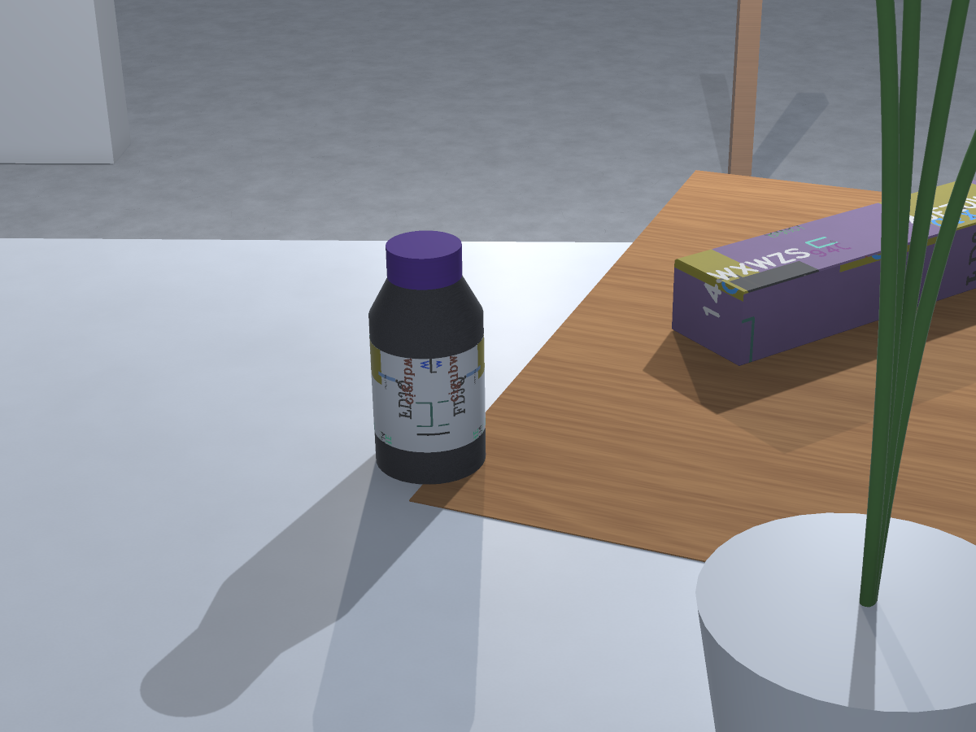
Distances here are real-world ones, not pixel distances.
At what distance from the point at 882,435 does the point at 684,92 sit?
11.158 ft

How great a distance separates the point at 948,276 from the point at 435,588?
35.7 cm

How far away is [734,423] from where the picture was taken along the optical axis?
26.80 inches

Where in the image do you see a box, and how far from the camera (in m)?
(805, 281), 0.733 m

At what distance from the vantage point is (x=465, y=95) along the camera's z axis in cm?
370.9

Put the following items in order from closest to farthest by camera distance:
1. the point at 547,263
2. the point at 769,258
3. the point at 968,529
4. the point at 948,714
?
the point at 948,714 → the point at 968,529 → the point at 769,258 → the point at 547,263

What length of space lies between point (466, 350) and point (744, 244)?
0.677ft

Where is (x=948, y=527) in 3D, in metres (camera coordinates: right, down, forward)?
(0.177, 0.062, 0.603)

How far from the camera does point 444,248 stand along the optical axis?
0.612 meters

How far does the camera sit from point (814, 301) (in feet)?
2.434

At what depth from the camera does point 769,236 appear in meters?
0.775

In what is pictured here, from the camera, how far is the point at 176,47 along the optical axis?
4142mm

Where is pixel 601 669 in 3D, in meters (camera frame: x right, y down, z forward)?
(0.038, 0.102, 0.527)

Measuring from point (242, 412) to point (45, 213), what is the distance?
2473 millimetres

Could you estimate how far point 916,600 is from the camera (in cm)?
41.9

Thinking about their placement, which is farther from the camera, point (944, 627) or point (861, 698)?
point (944, 627)

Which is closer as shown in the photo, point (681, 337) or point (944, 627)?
point (944, 627)

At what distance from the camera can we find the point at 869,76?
12.483 ft
